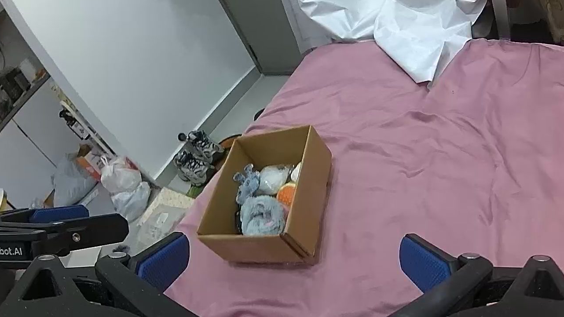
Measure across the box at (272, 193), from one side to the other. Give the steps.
Real span ≈ 18.2 cm
Opposite edges: (216, 184), (325, 203)
Apparent span = √((325 - 216)² + (203 - 184)²) = 111 px
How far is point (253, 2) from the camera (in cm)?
157.3
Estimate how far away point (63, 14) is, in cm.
104.0
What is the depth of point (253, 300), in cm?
45.2
